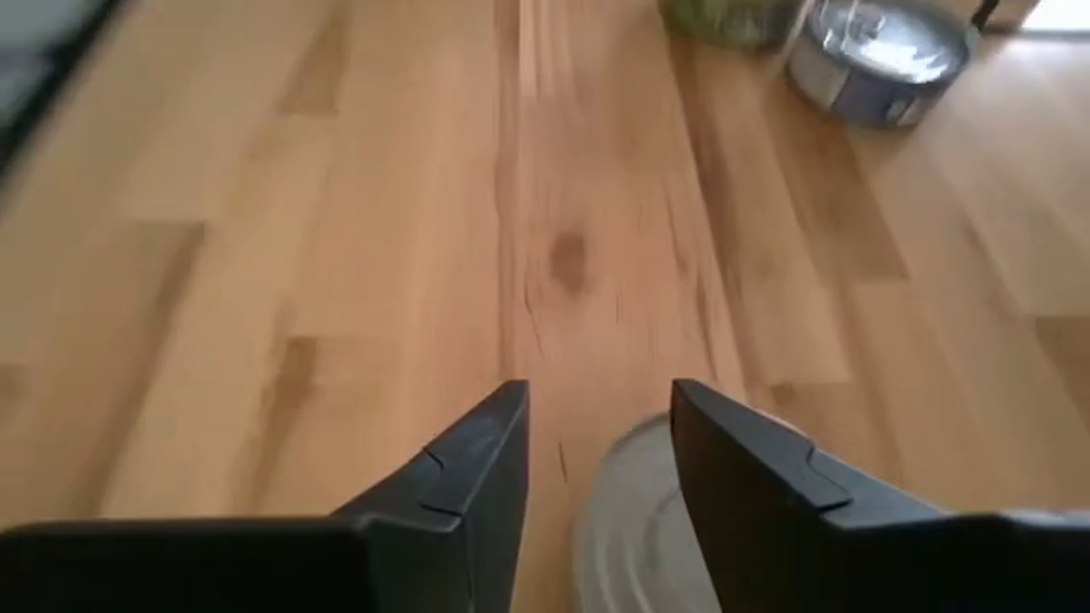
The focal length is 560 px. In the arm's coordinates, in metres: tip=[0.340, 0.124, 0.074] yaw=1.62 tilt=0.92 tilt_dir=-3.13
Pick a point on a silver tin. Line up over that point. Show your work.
Silver tin: pixel (883, 50)
Going straight down, the gripper lands at: (578, 506)
Offset right in the picture ≈ 0.160 m
Offset up in the picture ≈ 0.220 m
Picture right, in the arm's axes = (cos(yaw), sin(yaw)) = (cos(1.62), sin(1.62)) = (-0.049, 0.999)
Picture up, in the arm's axes = (-sin(yaw), cos(yaw)) = (-0.999, -0.049)
Move = offset right * picture right + offset up * picture up = 0.160 * (-0.049, 0.999) + 0.220 * (-0.999, -0.049) = (-0.228, 0.149) m
New position = tip + move = (0.340, 0.124) + (-0.228, 0.149) = (0.112, 0.273) m
Distance to move = sqrt((-0.228)^2 + 0.149^2) = 0.272 m
Lined up to begin with (within 0.02 m)? 0.272 >= 0.02, so no
